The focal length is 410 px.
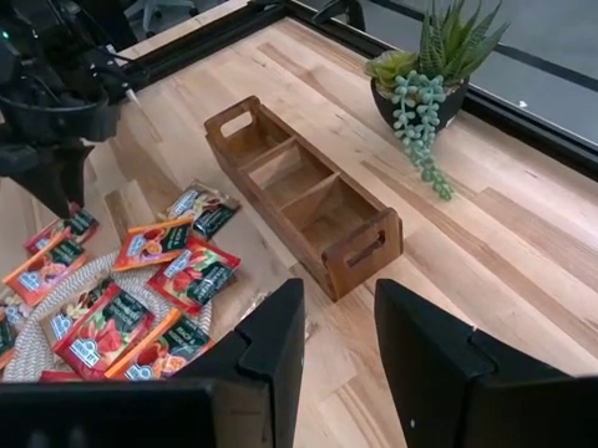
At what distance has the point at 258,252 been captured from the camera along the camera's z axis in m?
0.399

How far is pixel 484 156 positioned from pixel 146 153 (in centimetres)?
42.2

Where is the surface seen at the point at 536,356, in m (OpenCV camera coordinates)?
(0.169, 0.095, 0.282)

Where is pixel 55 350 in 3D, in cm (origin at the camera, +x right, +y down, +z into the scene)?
(-21.6, 11.2, 35.9)

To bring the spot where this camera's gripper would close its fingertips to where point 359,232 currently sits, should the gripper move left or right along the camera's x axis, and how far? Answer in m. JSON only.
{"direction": "right", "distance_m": 0.033}

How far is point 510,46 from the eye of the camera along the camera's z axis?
78.21 inches

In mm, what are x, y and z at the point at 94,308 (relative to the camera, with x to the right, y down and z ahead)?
(-191, 79, 379)

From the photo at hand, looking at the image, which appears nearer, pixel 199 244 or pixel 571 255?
pixel 571 255

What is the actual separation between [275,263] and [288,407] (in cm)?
31.2

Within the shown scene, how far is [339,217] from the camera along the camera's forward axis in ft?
1.275

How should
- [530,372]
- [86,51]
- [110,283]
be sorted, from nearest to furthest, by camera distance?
1. [530,372]
2. [110,283]
3. [86,51]

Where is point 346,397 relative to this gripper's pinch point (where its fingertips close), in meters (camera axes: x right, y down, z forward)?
(0.022, 0.109, 0.186)

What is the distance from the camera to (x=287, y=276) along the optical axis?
373 mm

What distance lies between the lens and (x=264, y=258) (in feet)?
1.288

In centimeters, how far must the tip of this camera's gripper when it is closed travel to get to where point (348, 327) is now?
23.1

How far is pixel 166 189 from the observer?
0.492m

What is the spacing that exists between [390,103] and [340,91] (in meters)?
0.142

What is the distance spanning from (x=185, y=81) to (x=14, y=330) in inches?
17.13

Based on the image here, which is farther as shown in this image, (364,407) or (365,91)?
(365,91)

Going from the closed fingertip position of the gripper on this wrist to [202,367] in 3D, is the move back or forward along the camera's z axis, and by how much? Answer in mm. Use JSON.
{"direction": "back", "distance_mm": 48}

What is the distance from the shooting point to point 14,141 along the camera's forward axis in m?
0.414

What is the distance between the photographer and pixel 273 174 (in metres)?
0.425

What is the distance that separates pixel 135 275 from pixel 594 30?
241.5 cm

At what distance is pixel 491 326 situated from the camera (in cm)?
30.2

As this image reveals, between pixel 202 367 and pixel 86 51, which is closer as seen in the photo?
pixel 202 367

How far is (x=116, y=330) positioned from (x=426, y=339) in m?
0.349

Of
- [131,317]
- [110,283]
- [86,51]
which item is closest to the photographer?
[131,317]
